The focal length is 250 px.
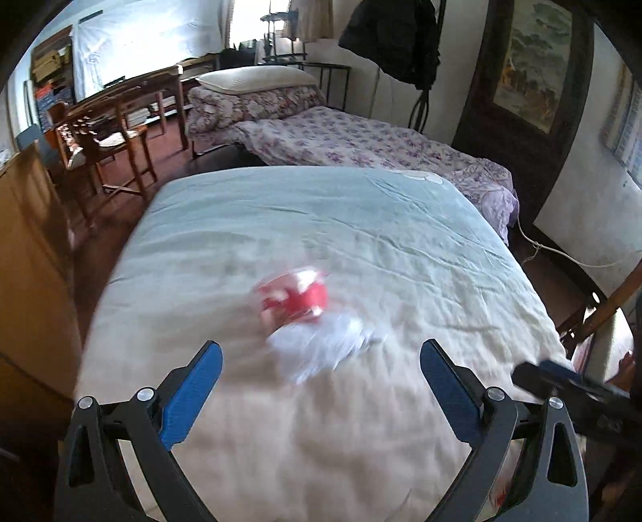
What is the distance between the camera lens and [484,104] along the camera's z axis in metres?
0.799

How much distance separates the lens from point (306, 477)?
0.107 metres

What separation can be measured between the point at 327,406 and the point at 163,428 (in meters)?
0.106

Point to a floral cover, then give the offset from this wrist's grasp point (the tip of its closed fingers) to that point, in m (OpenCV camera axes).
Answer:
(361, 137), offset (0.191, -0.680, 0.908)

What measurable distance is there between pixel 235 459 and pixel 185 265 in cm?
16.5

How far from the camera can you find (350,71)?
51.66 inches

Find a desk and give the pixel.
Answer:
[137,88]

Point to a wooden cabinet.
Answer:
(28, 249)

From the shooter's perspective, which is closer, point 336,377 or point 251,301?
point 336,377

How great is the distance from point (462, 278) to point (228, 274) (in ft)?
0.717

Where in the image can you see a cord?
[562, 251]

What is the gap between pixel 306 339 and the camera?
136 millimetres

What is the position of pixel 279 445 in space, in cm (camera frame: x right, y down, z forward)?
(-2.5, 10.2, 11.9)

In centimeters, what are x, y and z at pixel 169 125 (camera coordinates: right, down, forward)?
(-178.9, -173.6, 210.3)

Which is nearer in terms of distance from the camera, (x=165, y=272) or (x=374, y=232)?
(x=165, y=272)

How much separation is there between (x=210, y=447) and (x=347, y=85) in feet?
6.461

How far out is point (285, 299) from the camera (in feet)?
0.460

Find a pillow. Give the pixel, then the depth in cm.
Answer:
[257,78], 100.1 cm

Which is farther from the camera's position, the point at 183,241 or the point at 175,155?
the point at 175,155

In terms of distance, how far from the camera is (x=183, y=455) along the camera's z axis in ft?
0.338

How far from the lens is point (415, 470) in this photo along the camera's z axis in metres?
0.109

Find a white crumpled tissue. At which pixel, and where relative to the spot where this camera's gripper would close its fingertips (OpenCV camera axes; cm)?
(321, 345), offset (0.0, 0.7, 0.8)

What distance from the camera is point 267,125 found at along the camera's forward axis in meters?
0.969
